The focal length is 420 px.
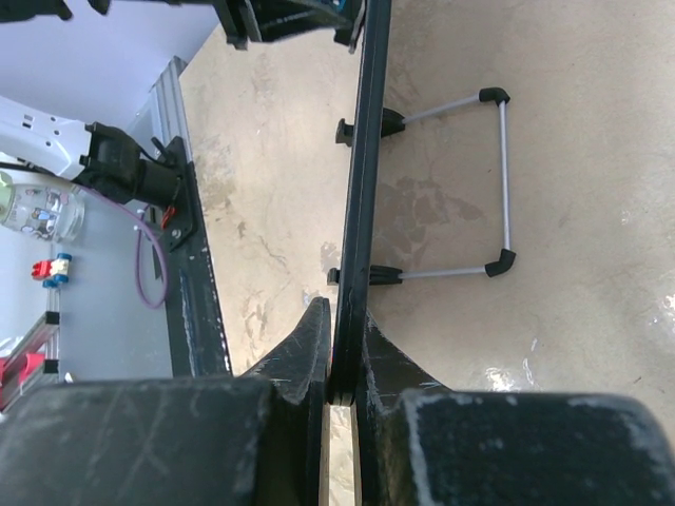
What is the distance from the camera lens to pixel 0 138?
1.531ft

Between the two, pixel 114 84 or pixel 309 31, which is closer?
pixel 309 31

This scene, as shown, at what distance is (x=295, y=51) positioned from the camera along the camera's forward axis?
540 millimetres

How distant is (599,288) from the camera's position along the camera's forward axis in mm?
272

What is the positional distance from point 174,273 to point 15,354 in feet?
1.965

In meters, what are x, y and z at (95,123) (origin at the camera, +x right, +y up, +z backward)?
(-0.328, 0.178, -0.537)

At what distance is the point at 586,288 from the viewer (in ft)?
0.908

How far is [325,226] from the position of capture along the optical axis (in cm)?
44.3

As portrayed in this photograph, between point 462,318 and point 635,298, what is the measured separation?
0.380 feet

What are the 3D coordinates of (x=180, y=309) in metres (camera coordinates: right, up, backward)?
(-0.233, -0.070, -0.583)

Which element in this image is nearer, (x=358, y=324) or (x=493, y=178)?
(x=358, y=324)

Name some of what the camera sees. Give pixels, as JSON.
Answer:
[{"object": "wire stand", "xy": [505, 179]}]

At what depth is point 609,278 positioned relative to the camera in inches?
10.62

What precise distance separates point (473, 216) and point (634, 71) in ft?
0.480

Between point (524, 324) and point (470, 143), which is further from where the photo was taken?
point (470, 143)

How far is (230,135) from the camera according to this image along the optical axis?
600mm

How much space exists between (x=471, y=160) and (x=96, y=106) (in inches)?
31.01

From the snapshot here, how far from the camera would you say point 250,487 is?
0.033 meters
